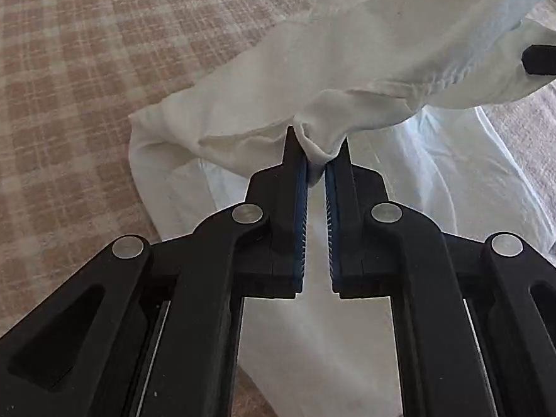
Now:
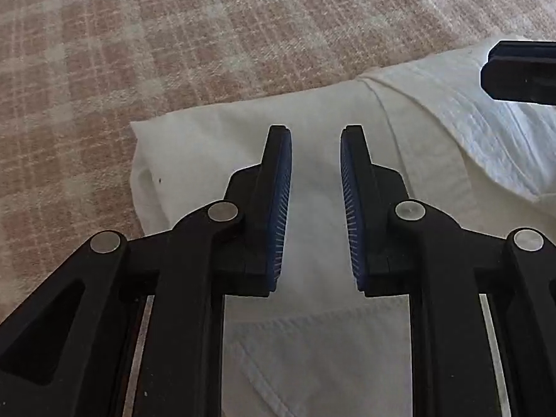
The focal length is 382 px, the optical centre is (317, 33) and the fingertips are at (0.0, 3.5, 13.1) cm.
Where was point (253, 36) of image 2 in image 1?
[209, 58]
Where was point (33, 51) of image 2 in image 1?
[39, 66]
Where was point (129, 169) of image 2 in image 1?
[126, 148]
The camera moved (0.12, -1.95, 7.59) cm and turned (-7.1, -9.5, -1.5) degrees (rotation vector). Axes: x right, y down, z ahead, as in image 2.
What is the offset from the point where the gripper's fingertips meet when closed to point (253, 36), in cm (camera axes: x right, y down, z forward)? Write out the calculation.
In image 1: (209, 58)
Lens distortion: small
Without the rotation = (209, 58) rotated by (7.1, 9.5, 1.5) degrees = (275, 9)
Shift in y = 9 - 36 = -27 px
Pixels from centre = 9 - 33 = -24 px
Depth = (focal length * move down - pixels from centre * move ahead) / shift = (382 * (-1.95) - (-24) * 7.59) / (-27) = (-744.9 - (-182.16)) / (-27) = -562.74 / (-27) = 20.8 cm
Right of the camera = (x - centre x) * depth / focal length = (253 - 317) * 20.8 / 382 = -3.5 cm
Down from the camera = (y - centre y) * depth / focal length = (36 - 33) * 20.8 / 382 = 0.2 cm
Offset = (right, down, depth) - fingertips = (-3.5, 0.2, 20.8) - (0.0, 3.5, 13.1) = (-3.5, -3.3, 7.7) cm
Between the fingers? no
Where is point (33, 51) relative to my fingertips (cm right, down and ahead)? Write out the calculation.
In image 1: (39, 66)
Lens distortion: significant, but it mostly cancels in the depth
Without the rotation = (39, 66) rotated by (7.1, 9.5, 1.5) degrees = (126, 12)
Shift in x = 126 - 33 = 93 px
Pixels from centre = 126 - 317 = -191 px
Depth = (focal length * move right - pixels from centre * move ahead) / shift = (382 * 0.12 - (-191) * 7.59) / 93 = (45.84 - (-1449.69)) / 93 = 1495.53 / 93 = 16.1 cm
Right of the camera ≈ -15.0 cm
Down from the camera ≈ 0.9 cm
Offset = (right, down, depth) - fingertips = (-15.0, 0.9, 16.1) - (0.0, 3.5, 13.1) = (-15.0, -2.6, 3.0) cm
Between the fingers? no
